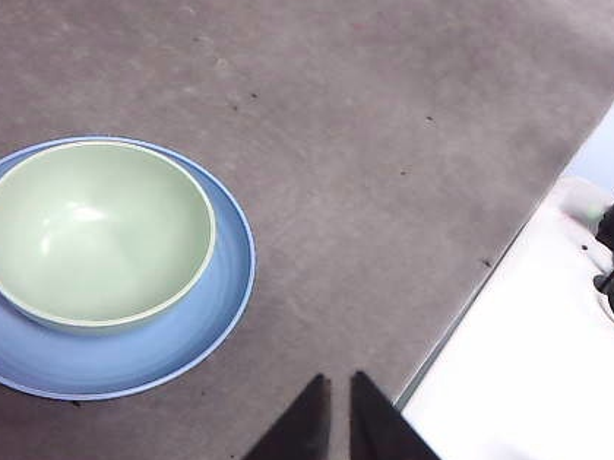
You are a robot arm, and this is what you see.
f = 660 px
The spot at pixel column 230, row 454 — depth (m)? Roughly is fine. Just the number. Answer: 0.41
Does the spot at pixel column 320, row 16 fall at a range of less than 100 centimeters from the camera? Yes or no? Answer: yes
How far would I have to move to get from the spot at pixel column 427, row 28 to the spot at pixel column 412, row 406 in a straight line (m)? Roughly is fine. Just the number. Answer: 0.43
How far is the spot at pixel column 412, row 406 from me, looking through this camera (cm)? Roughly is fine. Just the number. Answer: 45
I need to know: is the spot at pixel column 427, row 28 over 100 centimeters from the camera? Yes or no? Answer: no
